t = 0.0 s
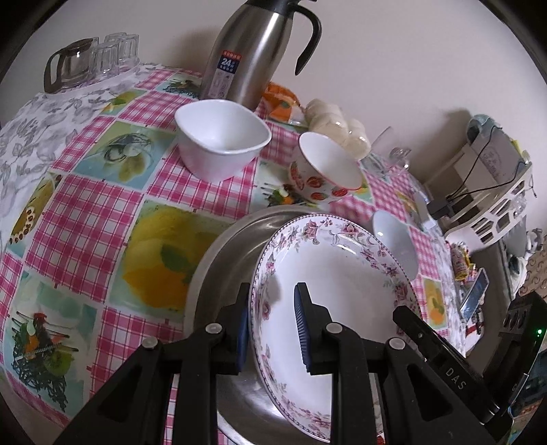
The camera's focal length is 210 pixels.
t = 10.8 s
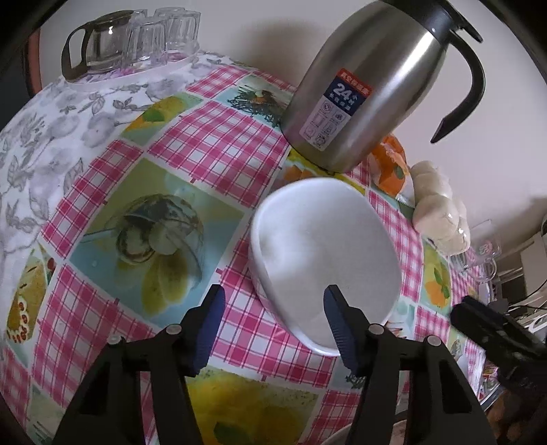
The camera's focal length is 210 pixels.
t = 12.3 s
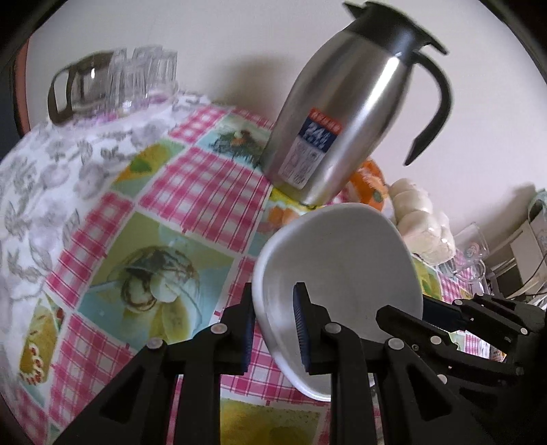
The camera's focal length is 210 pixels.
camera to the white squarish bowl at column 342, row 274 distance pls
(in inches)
6.0
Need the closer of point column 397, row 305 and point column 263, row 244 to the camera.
point column 397, row 305
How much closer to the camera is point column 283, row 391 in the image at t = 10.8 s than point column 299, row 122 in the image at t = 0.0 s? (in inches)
9.8
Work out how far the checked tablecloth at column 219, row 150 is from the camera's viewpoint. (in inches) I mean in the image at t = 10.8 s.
7.6
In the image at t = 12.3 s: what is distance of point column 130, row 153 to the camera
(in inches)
8.3
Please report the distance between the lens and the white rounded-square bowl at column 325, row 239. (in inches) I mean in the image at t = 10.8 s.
6.9
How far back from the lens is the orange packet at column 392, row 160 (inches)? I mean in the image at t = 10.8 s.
9.7
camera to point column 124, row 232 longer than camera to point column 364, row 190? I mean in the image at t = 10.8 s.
no
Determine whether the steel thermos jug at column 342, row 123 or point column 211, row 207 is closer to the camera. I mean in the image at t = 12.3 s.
steel thermos jug at column 342, row 123
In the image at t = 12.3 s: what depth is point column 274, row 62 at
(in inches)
11.4
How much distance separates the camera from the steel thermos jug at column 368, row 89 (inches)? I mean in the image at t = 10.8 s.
5.7
